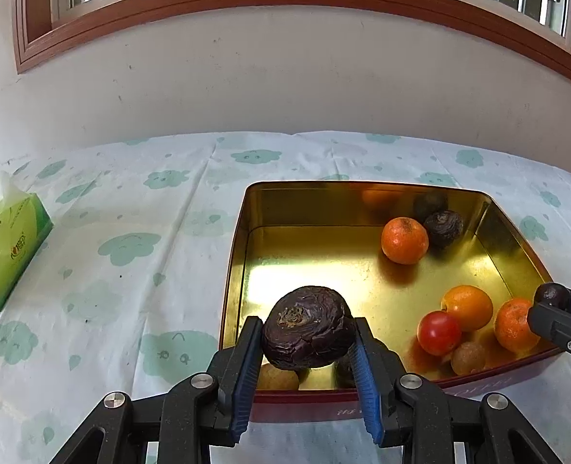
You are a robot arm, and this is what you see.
Checking the spot at pixel (432, 252) against the spot at pixel (70, 100), the one with less depth is the spot at pixel (432, 252).
A string stretched from the spot at pixel (432, 252) to the spot at pixel (70, 100) would measure 78.8 cm.
Measured from the camera, the spot at pixel (346, 456) is 12.8 cm away.
The spot at pixel (229, 408) sits 6.9 cm from the camera.
Out of the spot at pixel (412, 363) and the spot at pixel (359, 166), the one further from the camera is the spot at pixel (359, 166).
The camera's distance to the spot at pixel (185, 336) comes out to 19.2 cm.
The distance from the spot at pixel (412, 363) to the spot at pixel (359, 166) is 27.0 cm.
